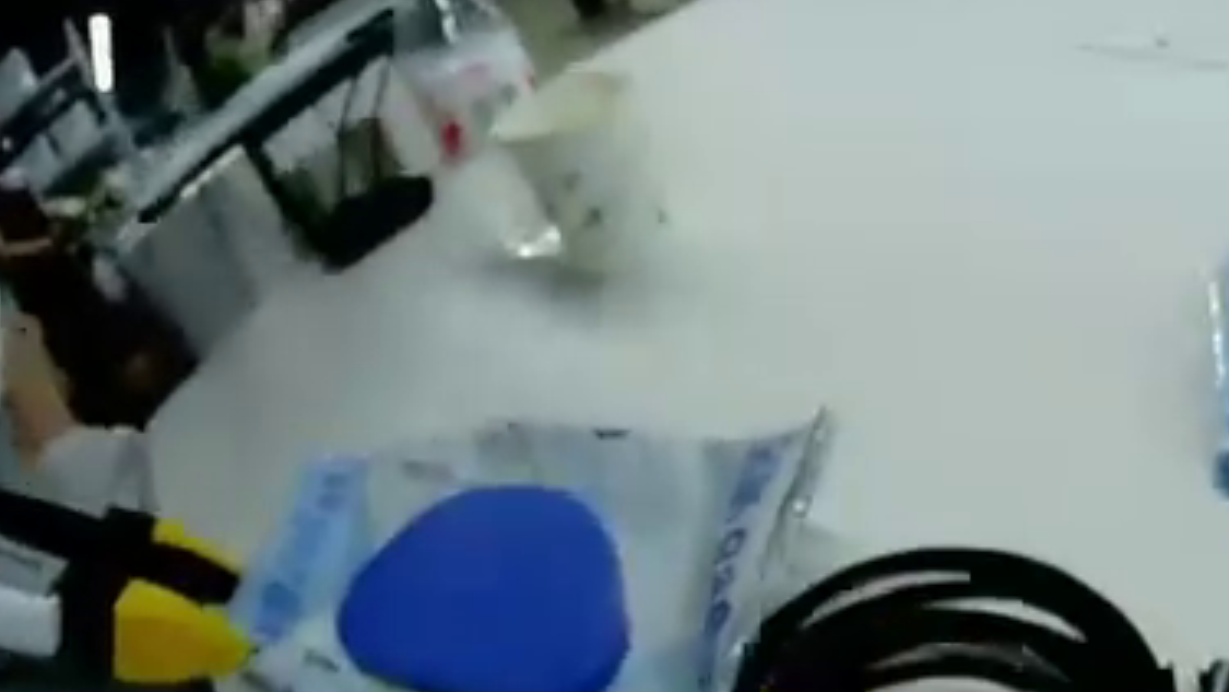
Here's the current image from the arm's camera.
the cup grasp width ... 47 millimeters
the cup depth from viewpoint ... 245 millimeters
